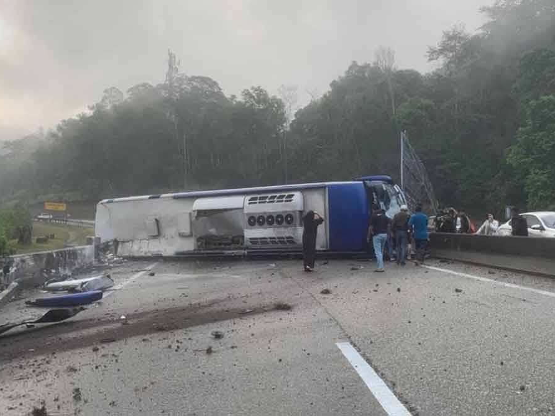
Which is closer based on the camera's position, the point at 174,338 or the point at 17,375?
the point at 17,375

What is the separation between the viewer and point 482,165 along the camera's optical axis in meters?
60.2

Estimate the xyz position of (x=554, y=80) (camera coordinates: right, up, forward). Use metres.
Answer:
(24.51, 11.32, 47.96)

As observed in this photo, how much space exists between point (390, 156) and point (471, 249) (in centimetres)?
5826

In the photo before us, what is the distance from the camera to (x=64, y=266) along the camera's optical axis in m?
15.7

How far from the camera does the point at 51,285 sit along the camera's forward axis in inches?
504

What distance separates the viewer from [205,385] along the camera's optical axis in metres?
4.70

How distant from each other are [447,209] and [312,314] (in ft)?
41.8

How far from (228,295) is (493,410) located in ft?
24.1

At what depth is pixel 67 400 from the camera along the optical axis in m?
4.56

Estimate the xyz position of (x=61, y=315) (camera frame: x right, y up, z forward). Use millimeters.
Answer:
(-3273, -1637, 8317)

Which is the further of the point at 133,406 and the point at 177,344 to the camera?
the point at 177,344

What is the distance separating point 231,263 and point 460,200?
1824 inches

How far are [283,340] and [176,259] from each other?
15.7 meters

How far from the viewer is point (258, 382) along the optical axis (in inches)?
185

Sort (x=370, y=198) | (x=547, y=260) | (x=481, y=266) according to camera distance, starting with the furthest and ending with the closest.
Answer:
1. (x=370, y=198)
2. (x=481, y=266)
3. (x=547, y=260)

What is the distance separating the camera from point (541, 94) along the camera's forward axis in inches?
1899

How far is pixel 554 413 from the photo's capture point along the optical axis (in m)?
3.58

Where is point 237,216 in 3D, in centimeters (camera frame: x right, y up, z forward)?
(-145, -31, 1997)

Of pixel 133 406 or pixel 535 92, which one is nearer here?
pixel 133 406

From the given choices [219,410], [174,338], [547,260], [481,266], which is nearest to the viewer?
[219,410]

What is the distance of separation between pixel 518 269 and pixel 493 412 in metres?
8.99

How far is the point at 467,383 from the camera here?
14.1 feet
